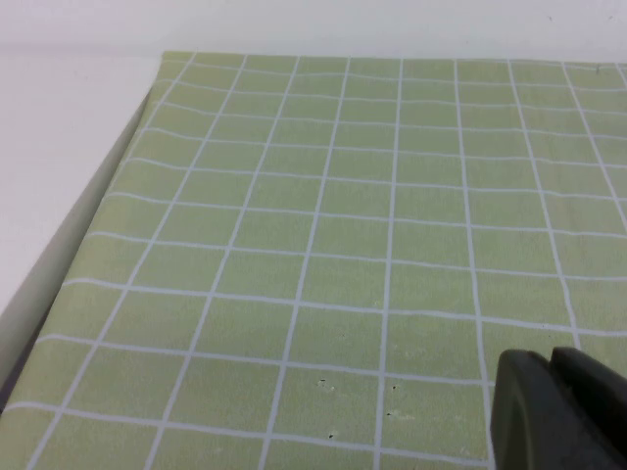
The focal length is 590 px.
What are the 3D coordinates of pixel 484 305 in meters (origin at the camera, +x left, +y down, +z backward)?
(-0.088, 0.032, -0.300)

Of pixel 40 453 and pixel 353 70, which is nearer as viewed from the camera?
pixel 40 453

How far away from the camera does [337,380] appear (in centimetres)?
26.8

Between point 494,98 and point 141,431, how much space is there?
13.67 inches

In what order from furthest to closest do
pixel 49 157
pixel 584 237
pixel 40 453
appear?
pixel 49 157 → pixel 584 237 → pixel 40 453

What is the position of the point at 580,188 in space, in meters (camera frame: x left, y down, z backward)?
(-0.168, -0.034, -0.370)

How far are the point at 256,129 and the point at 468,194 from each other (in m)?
0.157

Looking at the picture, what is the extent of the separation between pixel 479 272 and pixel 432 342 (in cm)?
5.6

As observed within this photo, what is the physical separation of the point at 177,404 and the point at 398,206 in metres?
0.176

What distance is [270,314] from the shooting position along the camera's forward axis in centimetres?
29.7

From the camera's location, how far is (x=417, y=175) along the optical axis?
38.2cm

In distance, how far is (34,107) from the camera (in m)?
0.450

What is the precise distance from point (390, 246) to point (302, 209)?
6.0 centimetres

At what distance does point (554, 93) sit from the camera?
17.93 inches

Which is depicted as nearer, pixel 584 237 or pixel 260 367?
pixel 260 367

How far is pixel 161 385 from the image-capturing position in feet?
0.876

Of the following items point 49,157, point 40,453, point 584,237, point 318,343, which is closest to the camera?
point 40,453

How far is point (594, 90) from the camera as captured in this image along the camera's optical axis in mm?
459

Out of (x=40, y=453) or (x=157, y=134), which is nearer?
(x=40, y=453)

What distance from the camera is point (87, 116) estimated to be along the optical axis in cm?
43.8

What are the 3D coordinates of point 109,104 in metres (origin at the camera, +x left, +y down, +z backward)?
(0.152, -0.105, -0.451)

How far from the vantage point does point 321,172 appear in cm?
38.5

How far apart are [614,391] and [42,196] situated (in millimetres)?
351
